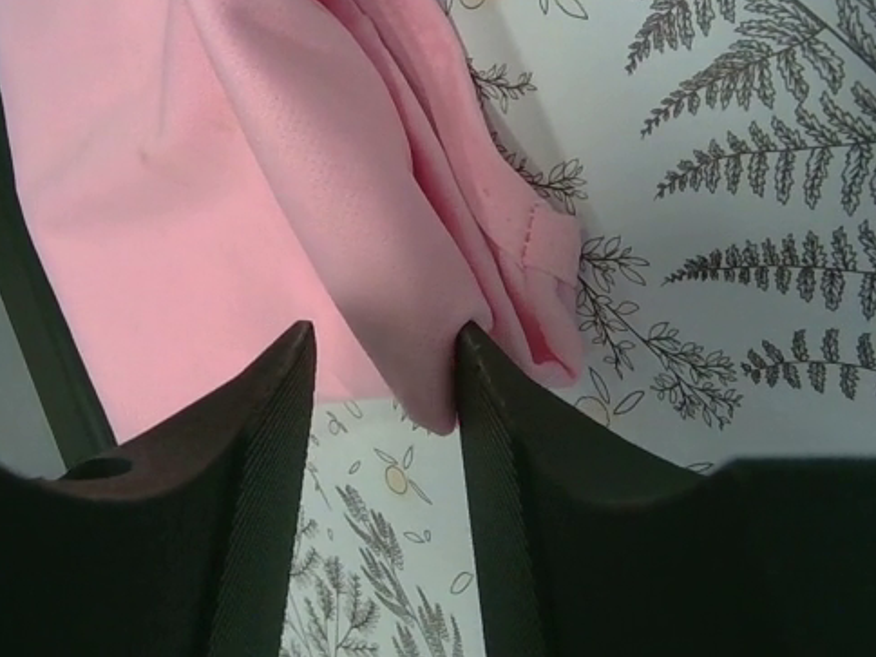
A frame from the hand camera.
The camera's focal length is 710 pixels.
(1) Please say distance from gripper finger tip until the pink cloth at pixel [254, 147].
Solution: 4.7cm
